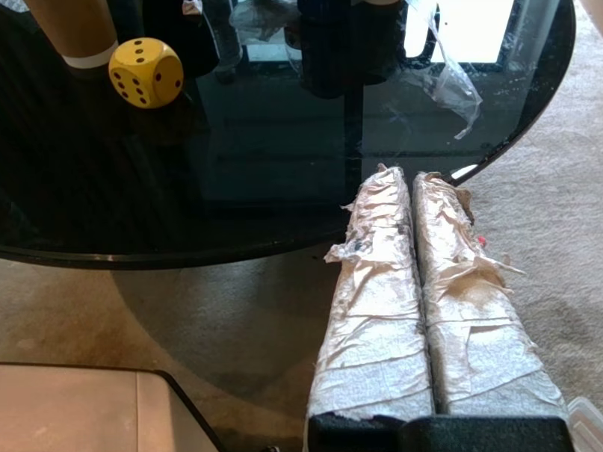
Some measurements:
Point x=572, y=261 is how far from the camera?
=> 32.0 in
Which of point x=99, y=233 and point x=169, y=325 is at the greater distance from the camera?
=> point x=169, y=325
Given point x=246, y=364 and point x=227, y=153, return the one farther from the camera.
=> point x=246, y=364
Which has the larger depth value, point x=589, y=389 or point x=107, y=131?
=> point x=589, y=389
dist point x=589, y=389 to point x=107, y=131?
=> 29.1 in
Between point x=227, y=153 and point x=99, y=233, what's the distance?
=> 5.0 in
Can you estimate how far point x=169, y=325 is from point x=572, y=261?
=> 28.0 in
